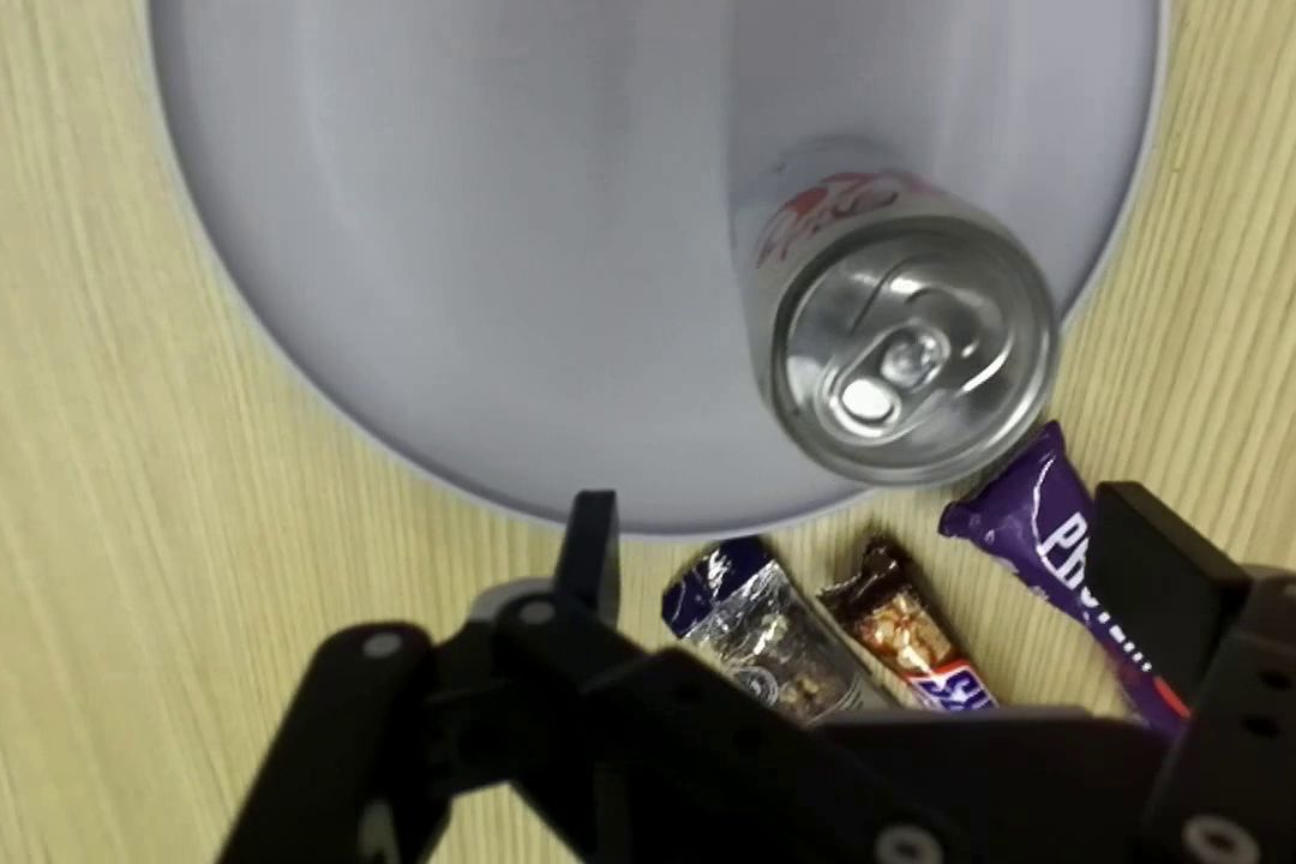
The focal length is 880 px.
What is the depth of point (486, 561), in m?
0.311
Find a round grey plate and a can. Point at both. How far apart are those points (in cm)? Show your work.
Round grey plate: at (466, 160), depth ≈ 25.3 cm
Can: at (903, 322), depth ≈ 15.7 cm
Offset in the image plane ≈ 11.8 cm
Depth offset = 25.3 - 15.7 = 9.6 cm
Distance = √(offset in the image plane² + depth offset²) = √(11.8² + 9.6²) = 15.2 cm
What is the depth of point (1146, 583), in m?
0.139
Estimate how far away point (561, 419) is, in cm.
28.2
